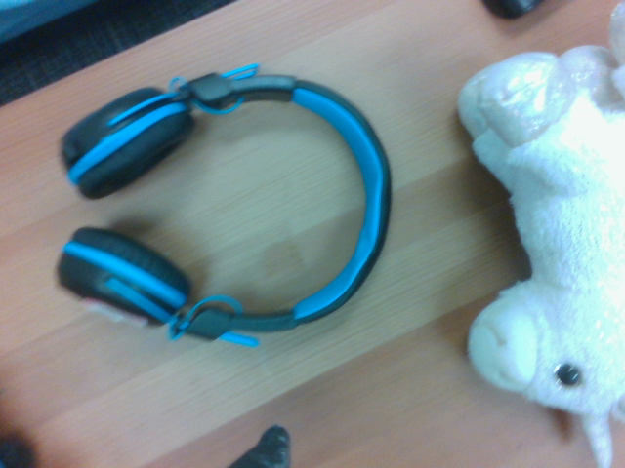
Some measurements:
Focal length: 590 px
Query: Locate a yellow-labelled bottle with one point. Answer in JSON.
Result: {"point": null}
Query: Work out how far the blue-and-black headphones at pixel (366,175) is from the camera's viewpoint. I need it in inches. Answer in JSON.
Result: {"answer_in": 12.3}
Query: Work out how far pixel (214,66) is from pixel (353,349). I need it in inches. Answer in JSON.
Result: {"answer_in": 6.9}
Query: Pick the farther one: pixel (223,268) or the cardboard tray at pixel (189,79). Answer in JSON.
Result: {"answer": null}
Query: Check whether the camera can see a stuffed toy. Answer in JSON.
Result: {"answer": true}
